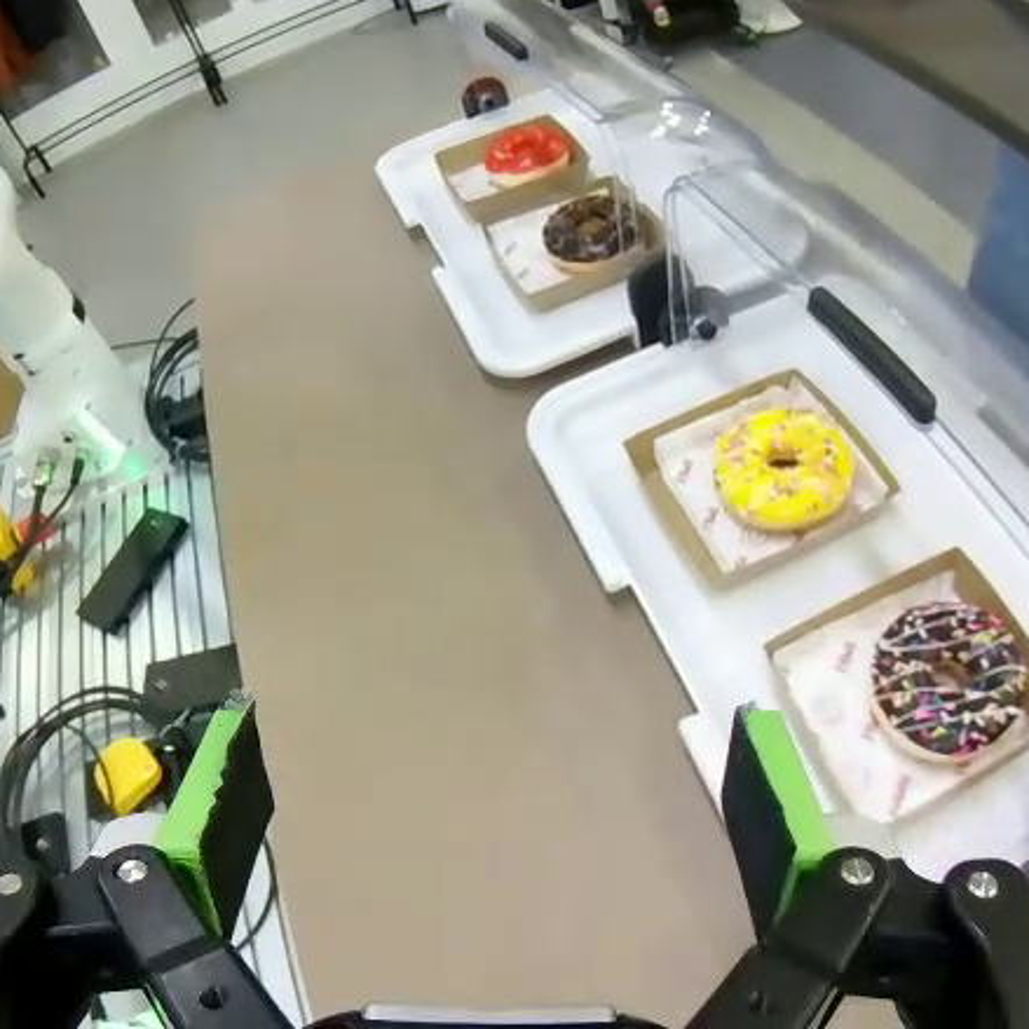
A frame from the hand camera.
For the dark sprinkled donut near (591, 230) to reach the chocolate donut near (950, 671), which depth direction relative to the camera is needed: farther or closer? closer
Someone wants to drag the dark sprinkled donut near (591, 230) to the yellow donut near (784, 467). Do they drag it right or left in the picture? right
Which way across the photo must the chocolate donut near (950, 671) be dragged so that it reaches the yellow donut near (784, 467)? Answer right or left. left
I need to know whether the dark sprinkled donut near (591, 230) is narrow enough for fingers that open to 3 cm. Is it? no
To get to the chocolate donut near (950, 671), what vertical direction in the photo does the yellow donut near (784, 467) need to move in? down
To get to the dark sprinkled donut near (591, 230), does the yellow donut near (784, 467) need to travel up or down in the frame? up
